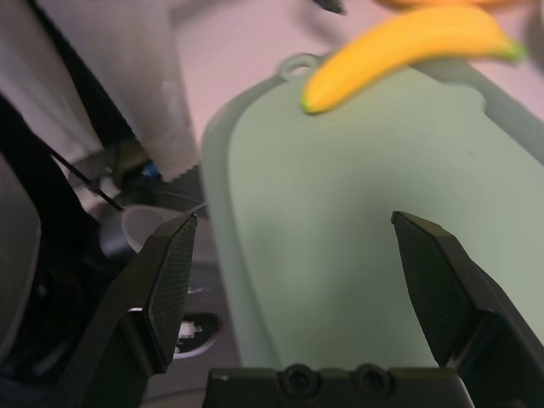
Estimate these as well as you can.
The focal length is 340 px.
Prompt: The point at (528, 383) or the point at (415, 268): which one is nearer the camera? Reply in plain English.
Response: The closer one is the point at (528, 383).

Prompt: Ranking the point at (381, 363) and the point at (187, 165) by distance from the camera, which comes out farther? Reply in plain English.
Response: Looks like the point at (187, 165).

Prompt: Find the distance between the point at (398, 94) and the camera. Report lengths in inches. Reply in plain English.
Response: 10.0 inches, roughly.

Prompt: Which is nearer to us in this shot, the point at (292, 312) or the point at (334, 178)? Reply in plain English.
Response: That's the point at (292, 312).

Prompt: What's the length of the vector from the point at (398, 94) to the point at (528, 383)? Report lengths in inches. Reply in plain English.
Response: 9.0 inches

